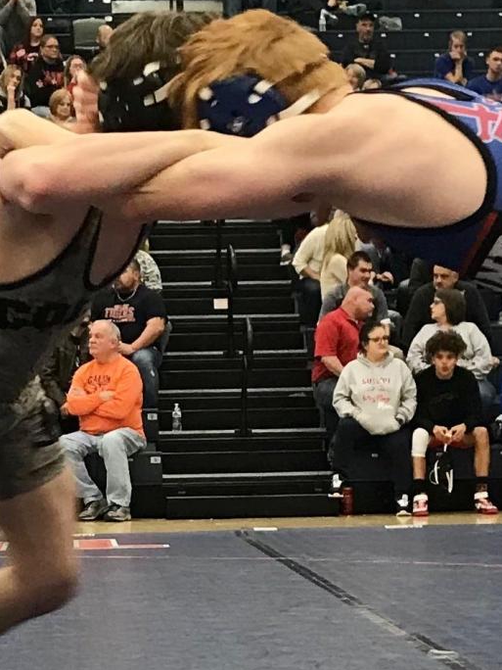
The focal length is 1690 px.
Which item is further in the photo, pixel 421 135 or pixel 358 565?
pixel 358 565

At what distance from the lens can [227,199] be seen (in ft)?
7.89

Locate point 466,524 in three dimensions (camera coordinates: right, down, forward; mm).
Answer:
(1076, 947, 8411)

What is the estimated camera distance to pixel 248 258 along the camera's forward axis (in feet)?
39.7

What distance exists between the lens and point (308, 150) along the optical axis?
236cm

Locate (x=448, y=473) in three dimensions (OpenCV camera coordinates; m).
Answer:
(1.09, 0.76, 9.30)

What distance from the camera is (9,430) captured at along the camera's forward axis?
320cm

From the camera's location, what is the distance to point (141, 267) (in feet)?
34.1

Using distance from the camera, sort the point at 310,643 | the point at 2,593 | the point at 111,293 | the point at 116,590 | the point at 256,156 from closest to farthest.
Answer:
the point at 256,156 → the point at 2,593 → the point at 310,643 → the point at 116,590 → the point at 111,293

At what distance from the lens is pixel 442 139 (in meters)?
2.41

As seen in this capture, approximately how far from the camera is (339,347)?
9.92 m

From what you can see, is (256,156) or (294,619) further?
(294,619)

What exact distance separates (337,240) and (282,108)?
26.7ft

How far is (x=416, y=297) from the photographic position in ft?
32.6

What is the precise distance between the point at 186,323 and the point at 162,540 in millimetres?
3529

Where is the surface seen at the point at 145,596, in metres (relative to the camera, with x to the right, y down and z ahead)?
(-0.37, 0.91, 5.87)

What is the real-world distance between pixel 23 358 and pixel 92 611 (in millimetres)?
2511

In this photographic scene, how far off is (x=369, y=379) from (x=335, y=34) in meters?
6.15

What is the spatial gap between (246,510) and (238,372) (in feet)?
5.01

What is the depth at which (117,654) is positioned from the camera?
4.66 meters

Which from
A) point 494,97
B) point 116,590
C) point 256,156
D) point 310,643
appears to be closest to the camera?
point 256,156

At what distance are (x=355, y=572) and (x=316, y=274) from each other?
4696mm

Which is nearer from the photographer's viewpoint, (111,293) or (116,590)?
(116,590)
